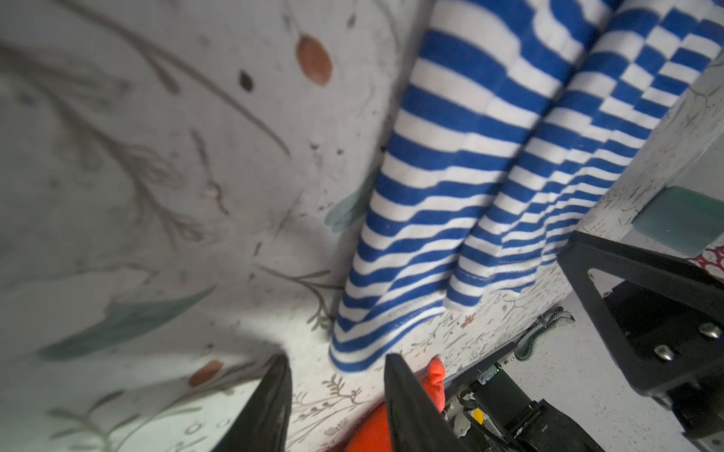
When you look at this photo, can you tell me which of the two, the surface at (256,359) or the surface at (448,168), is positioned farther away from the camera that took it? the surface at (256,359)
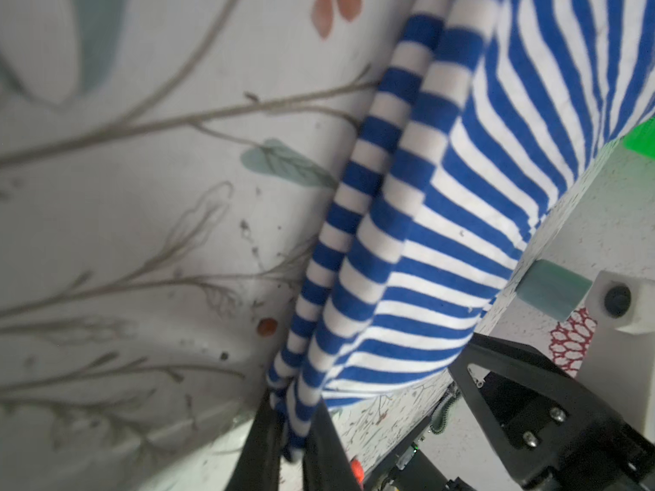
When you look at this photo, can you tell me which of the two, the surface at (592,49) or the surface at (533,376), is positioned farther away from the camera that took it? the surface at (533,376)
